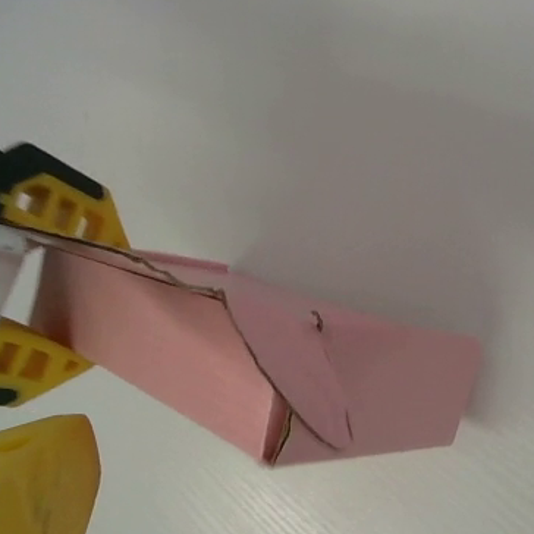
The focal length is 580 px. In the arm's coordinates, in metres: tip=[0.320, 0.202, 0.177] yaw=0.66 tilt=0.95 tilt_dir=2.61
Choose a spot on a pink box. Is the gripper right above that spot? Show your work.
Pink box: pixel (198, 360)
Spot straight below the gripper: (514, 453)
Gap right in the picture ≈ -0.056 m
Gap up in the picture ≈ 0.022 m
Picture right, in the arm's axes = (cos(yaw), sin(yaw)) = (cos(0.66), sin(0.66)) = (0.790, 0.613)
Picture up, in the arm's axes = (-sin(yaw), cos(yaw)) = (-0.613, 0.790)
Move = gap right * picture right + gap up * picture up = -0.056 * (0.790, 0.613) + 0.022 * (-0.613, 0.790) = (-0.058, -0.017) m
Goal = tip + move = (0.320, 0.202) + (-0.058, -0.017) = (0.262, 0.185) m
Length of the move = sqrt((-0.058)^2 + (-0.017)^2) = 0.060 m
Lined up (within 0.02 m)? 0.060 >= 0.02, so no
